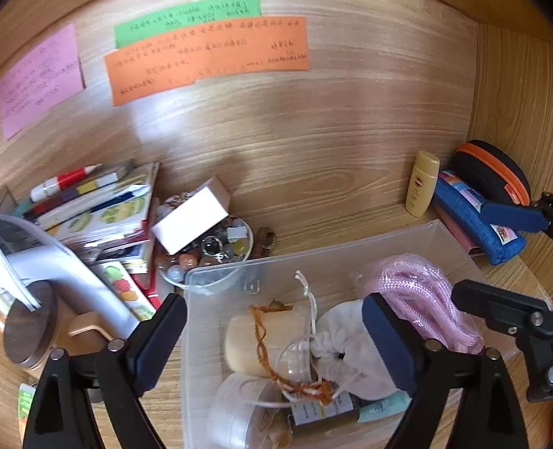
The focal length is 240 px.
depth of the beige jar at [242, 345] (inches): 6.0
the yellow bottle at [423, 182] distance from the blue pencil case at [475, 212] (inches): 3.5
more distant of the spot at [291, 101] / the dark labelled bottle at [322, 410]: spot at [291, 101]
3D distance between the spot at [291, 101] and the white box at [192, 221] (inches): 6.1
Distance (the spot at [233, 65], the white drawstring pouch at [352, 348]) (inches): 9.8
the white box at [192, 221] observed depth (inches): 7.9
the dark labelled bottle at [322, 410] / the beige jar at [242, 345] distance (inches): 2.9
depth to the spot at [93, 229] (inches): 5.7
